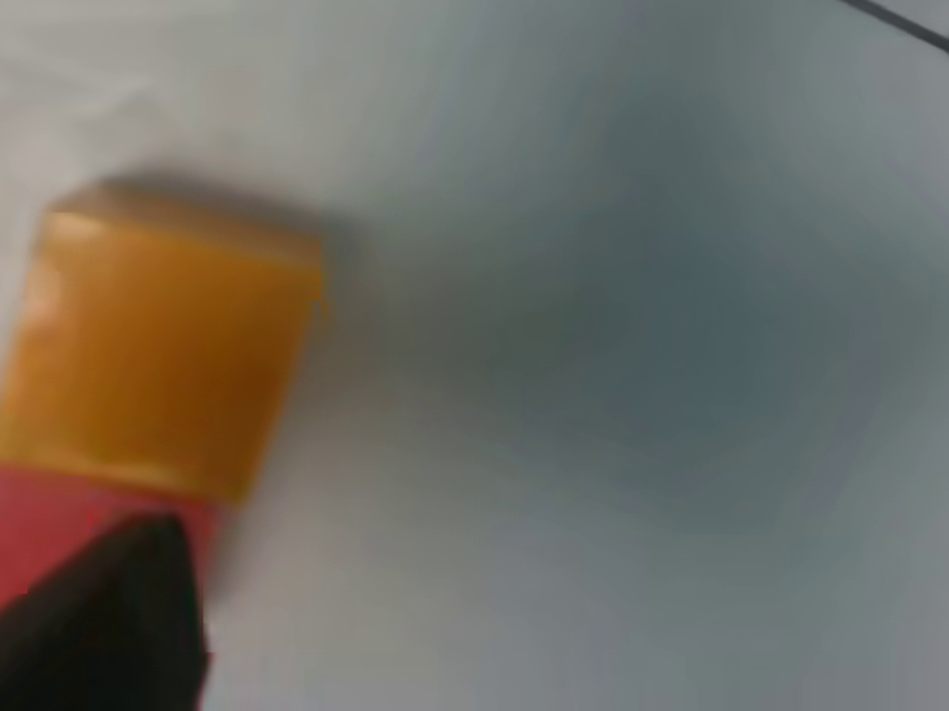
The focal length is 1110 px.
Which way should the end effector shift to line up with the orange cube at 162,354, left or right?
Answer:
Left, that's it.
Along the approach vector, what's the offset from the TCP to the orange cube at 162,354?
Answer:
Around 5.5 centimeters forward.
